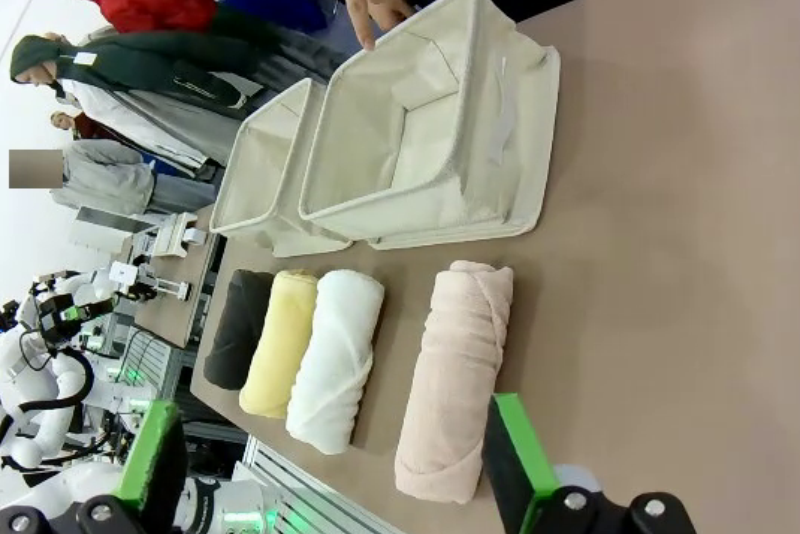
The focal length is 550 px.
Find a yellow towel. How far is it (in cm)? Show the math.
Position in the image: (286, 335)
Edges: (260, 415), (303, 272)
Apparent size = √((303 - 260)² + (415 - 272)²) = 149 px
Physical size ≈ 21.1 cm
Depth = focal length · physical size / apparent size = 550 · 21.1 / 149 = 77.9 cm
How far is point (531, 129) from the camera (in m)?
0.518
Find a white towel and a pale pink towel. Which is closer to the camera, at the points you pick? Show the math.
White towel: at (338, 358), depth ≈ 61.5 cm
Pale pink towel: at (465, 334), depth ≈ 45.9 cm
Depths: 45.9 < 61.5
Answer: pale pink towel
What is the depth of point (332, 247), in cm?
80.6
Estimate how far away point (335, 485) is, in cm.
64.3
